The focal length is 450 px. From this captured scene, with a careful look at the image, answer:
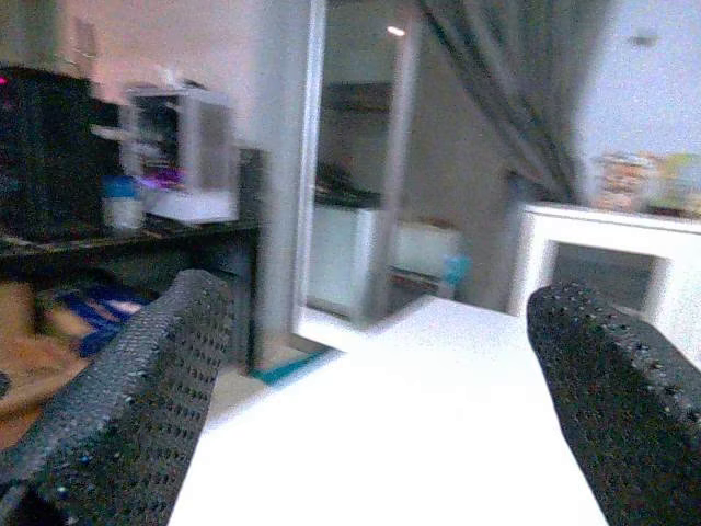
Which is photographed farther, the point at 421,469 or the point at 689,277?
the point at 689,277

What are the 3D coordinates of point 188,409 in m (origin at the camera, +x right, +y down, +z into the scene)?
(-0.027, 0.026, 0.076)

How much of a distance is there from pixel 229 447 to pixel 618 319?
14.12 inches

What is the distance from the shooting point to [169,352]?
69 mm

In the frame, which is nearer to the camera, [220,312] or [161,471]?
[161,471]

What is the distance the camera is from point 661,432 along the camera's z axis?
6.0cm

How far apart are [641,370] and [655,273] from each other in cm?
113.6

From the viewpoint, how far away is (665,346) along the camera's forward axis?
0.225 feet

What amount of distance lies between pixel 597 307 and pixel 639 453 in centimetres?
2.6

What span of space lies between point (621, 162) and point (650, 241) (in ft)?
1.08

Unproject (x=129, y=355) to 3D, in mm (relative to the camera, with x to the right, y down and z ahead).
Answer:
(-33, 14, 66)

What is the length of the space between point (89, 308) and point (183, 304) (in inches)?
47.85

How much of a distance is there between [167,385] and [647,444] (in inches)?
2.84

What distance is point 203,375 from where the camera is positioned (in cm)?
8.2

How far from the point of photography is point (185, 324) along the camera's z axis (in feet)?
0.25

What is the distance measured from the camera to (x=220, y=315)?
94 millimetres

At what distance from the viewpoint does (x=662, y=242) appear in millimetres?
975

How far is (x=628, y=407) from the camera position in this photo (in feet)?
0.22

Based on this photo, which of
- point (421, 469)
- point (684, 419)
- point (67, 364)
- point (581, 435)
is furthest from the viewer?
point (67, 364)

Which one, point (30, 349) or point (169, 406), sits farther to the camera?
point (30, 349)

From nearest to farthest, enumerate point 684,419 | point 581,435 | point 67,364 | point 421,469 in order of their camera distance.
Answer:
point 684,419
point 581,435
point 421,469
point 67,364

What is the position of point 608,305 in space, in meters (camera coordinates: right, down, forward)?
(0.048, 0.008, 0.081)

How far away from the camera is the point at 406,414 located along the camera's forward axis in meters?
0.45
